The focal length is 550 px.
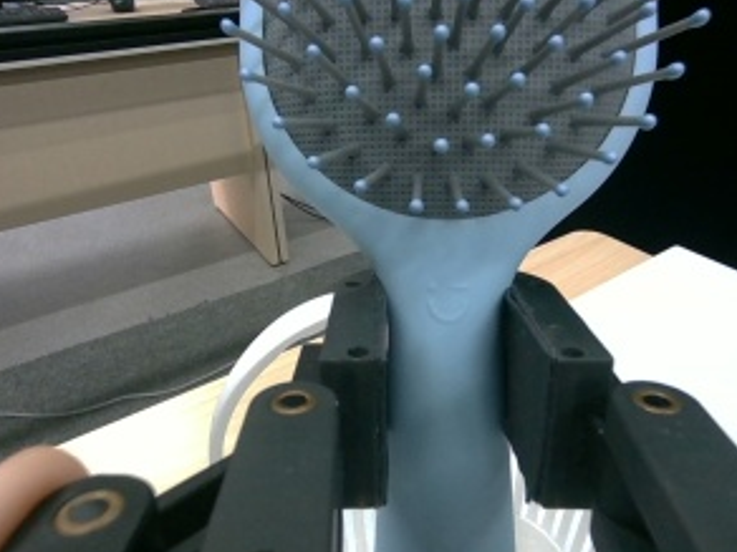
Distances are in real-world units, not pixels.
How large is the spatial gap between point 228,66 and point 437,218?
59.77 inches

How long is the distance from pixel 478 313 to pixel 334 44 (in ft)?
0.159

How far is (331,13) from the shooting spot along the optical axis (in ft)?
0.274

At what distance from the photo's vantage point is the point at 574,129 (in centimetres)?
8.3

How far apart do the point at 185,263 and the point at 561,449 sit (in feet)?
6.301

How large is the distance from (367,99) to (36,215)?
1.575 metres

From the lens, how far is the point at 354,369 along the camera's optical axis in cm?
7.4

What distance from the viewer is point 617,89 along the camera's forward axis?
0.082 metres

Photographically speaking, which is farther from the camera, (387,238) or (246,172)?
(246,172)

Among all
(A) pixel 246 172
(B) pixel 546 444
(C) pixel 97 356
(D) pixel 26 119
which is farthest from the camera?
(A) pixel 246 172

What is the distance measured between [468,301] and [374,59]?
0.041 m

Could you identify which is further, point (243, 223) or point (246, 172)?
point (243, 223)

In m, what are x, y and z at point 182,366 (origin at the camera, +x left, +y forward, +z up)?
(0.479, 1.444, -0.236)

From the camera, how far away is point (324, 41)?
0.083 metres

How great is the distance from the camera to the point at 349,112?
8.5 centimetres

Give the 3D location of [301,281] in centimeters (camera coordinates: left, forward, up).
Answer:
(21.2, 177.8, -1.7)

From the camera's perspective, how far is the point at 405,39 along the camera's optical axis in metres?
0.080

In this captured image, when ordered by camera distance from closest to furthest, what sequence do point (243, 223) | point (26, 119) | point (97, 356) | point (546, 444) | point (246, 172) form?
point (546, 444) → point (26, 119) → point (97, 356) → point (246, 172) → point (243, 223)

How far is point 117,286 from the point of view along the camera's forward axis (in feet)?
5.825

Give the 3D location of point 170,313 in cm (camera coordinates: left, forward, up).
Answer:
(58.2, 164.4, -11.2)

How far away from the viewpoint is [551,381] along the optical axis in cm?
7.4

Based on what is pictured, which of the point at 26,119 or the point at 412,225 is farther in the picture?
the point at 26,119

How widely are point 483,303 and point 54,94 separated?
1.474m
